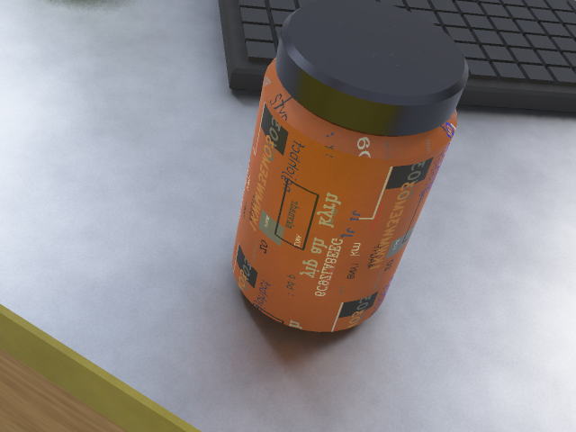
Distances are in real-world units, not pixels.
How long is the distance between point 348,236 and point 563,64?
10.90 inches

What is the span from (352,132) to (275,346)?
0.099 metres

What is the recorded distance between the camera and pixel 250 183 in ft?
0.825

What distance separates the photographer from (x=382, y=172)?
216 mm

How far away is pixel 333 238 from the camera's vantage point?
9.30 inches

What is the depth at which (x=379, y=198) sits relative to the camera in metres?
0.224

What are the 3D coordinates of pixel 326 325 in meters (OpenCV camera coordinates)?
(0.015, 0.042, 0.270)

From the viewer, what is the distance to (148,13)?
1.417 feet

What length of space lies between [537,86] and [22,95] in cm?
29.2

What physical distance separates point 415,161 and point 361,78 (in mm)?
32

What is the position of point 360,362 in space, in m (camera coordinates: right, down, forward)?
(0.028, 0.057, 0.273)

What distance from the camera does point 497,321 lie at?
0.300 m

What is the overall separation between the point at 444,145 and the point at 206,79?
200 mm

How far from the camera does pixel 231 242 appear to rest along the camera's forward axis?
30.6 centimetres

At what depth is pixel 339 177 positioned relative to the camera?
21.8 centimetres

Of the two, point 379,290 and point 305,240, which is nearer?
point 305,240

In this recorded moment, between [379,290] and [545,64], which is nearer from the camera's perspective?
[379,290]

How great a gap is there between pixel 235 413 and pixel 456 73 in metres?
0.137

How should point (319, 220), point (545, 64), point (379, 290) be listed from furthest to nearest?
point (545, 64) > point (379, 290) > point (319, 220)

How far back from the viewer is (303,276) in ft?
0.825

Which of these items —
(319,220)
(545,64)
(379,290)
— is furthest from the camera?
(545,64)

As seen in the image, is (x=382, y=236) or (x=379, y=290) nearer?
(x=382, y=236)

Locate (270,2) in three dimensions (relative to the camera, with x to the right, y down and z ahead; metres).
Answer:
(-0.011, -0.132, 0.433)
